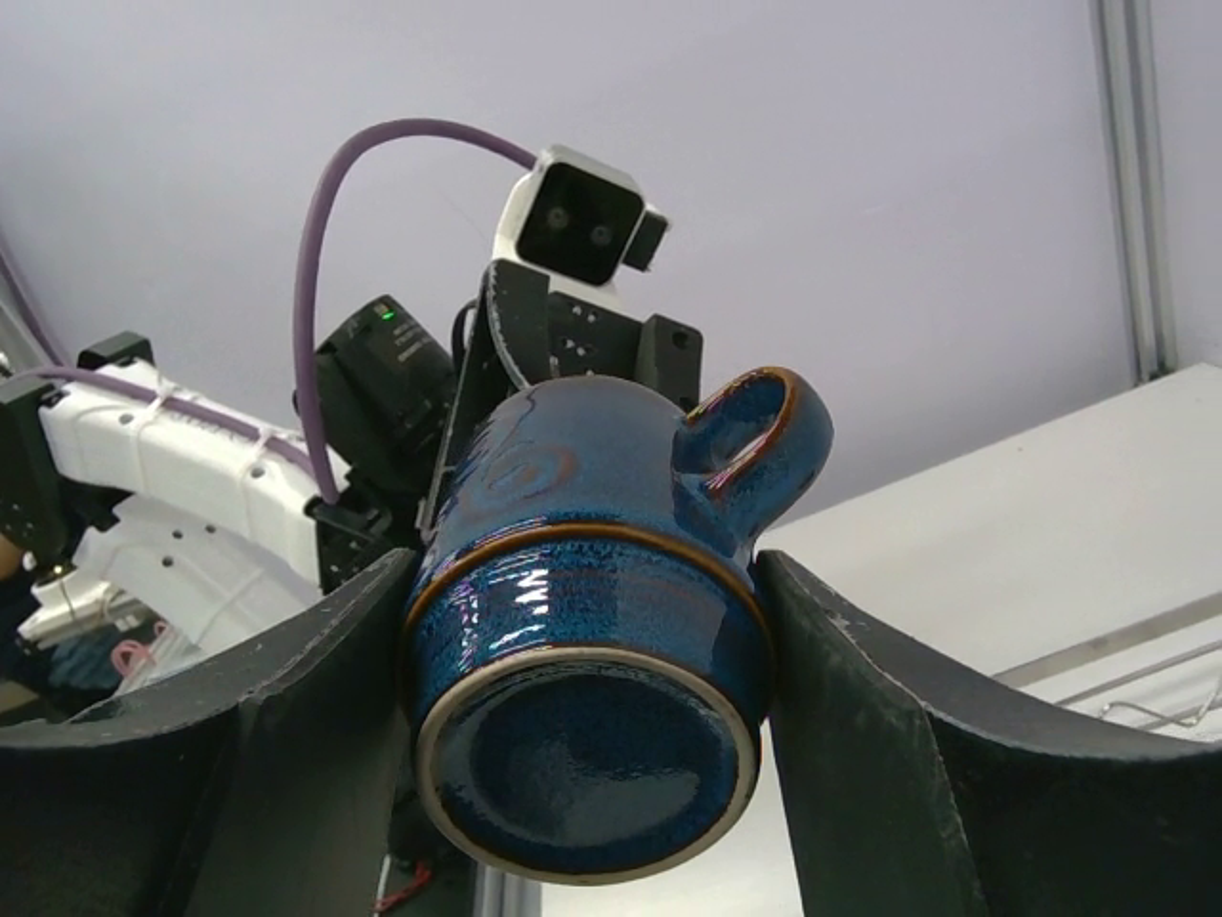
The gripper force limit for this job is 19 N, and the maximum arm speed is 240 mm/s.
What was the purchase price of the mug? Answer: The photo cannot tell.
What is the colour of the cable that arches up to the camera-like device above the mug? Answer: The cable is purple.
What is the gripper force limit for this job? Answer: 19 N.
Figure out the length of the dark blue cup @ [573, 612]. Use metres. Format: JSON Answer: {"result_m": 0.091}
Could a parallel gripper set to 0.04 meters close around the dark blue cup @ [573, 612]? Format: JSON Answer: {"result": false}
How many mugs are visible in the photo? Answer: There is one mug visible.
